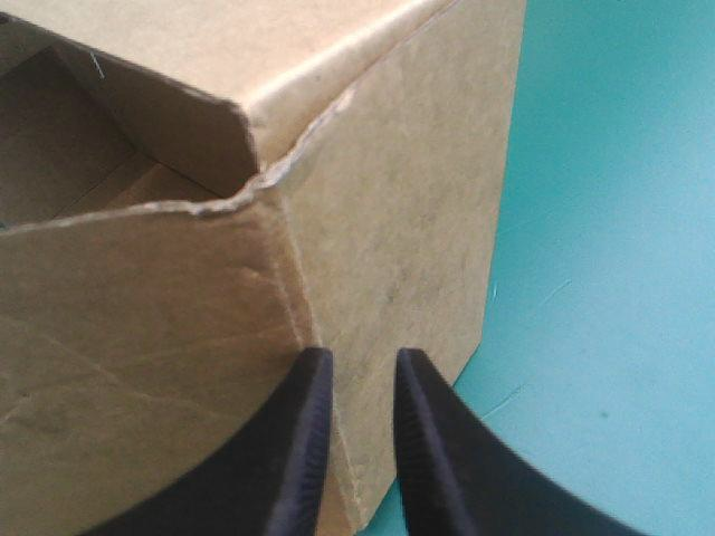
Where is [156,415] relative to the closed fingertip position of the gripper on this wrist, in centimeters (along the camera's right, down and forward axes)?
(-4.7, 0.8, 0.5)

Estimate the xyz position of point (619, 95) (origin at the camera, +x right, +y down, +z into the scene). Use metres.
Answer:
(0.162, -0.090, 0.344)

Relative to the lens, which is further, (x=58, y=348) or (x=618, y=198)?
(x=618, y=198)

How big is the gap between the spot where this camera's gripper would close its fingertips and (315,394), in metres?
0.028

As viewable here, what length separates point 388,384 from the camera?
0.176 metres

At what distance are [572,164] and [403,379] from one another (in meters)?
0.254

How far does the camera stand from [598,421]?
0.238 meters

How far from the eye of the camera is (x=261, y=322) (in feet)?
0.358

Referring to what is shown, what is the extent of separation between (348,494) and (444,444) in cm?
10.9

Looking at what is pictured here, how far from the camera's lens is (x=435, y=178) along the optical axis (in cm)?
14.7

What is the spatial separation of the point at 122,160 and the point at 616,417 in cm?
32.6

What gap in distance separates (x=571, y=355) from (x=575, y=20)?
252 mm

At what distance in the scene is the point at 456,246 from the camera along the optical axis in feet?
0.607

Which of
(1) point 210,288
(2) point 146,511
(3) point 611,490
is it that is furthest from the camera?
(3) point 611,490

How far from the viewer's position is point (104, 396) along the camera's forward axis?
12.1 cm

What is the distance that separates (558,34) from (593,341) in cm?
22.9

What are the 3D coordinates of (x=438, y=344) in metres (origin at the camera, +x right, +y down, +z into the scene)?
(0.031, 0.039, 0.209)

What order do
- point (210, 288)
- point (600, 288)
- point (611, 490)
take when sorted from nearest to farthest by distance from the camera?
point (210, 288), point (611, 490), point (600, 288)

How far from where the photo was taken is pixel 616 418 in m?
0.238

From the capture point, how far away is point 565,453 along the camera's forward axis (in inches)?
9.17

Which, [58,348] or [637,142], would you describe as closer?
[58,348]

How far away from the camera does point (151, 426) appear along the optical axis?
0.130 metres

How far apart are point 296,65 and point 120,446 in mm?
100

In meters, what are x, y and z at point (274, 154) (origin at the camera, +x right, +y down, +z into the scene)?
(-0.014, -0.015, 0.095)

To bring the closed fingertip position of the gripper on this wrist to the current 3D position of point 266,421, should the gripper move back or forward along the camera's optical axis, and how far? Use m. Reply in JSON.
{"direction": "back", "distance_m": 0.035}

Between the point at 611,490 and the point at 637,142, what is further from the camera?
the point at 637,142

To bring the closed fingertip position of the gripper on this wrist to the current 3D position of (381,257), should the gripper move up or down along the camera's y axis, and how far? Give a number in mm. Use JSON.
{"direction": "up", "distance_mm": 28}
